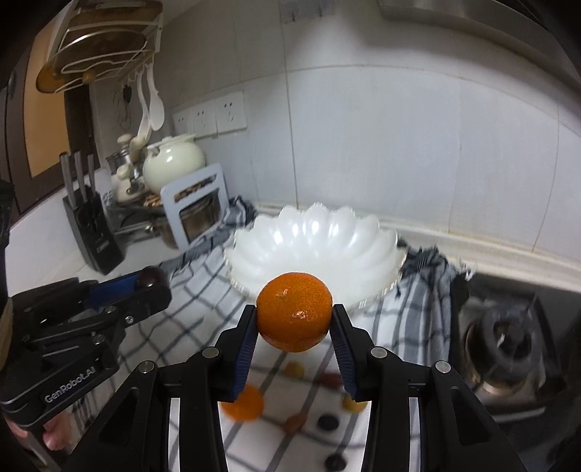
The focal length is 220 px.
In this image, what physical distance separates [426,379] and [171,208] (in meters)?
0.460

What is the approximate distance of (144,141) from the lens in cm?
36.2

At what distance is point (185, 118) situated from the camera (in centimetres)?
48.5

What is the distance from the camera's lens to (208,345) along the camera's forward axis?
0.277 metres

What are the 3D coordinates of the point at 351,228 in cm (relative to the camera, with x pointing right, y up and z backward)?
(11.5, 4.2, -43.7)

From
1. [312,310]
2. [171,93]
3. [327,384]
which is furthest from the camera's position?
[171,93]

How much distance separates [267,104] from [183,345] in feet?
1.556

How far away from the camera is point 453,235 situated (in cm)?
38.0

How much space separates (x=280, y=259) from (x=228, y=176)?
11.26 inches

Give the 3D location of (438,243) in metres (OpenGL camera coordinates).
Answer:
(0.302, 0.012, -0.397)

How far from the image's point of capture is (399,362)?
0.069 metres

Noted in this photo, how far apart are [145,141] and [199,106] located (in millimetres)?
177

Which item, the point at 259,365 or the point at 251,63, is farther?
the point at 251,63

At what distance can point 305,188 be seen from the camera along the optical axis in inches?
18.91

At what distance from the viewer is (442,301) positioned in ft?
0.816

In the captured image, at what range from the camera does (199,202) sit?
0.481 m
